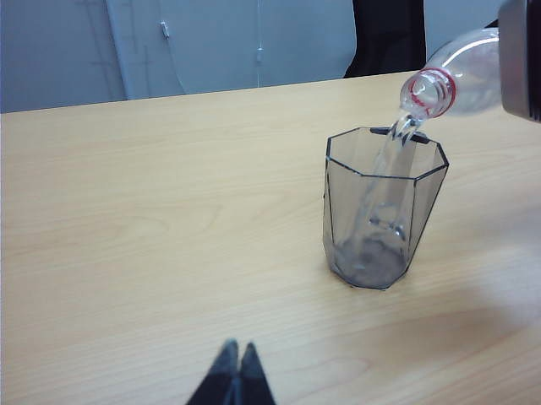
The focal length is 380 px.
**How far in front of the end effector tip, along its axis, is the mug at x=382, y=207, in cm?**
About 14.8 cm.

**Compute the lateral displacement of the mug at x=382, y=207 from the center of the fingertips. Report lengths in cm.**
Right by 7.4 cm.

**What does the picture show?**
A clear plastic bottle, tilted at the right, pours water into a translucent faceted cup on a pale wood tabletop, with dark gripper tips at the bottom edge.

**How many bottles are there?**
One bottle

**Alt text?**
Water being poured from a clear bottle into a see-through grey cup on a light wooden table.

